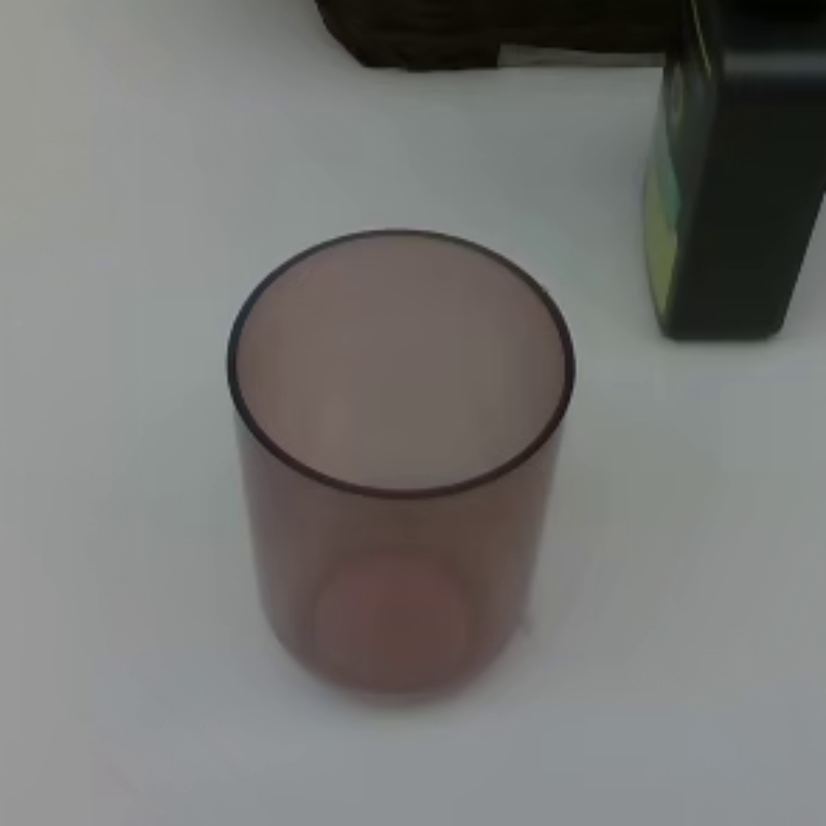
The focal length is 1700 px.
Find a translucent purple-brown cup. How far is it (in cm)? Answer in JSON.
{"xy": [400, 459], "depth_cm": 41.3}
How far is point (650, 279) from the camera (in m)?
0.52
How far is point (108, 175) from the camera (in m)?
0.55
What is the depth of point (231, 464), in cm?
47.4
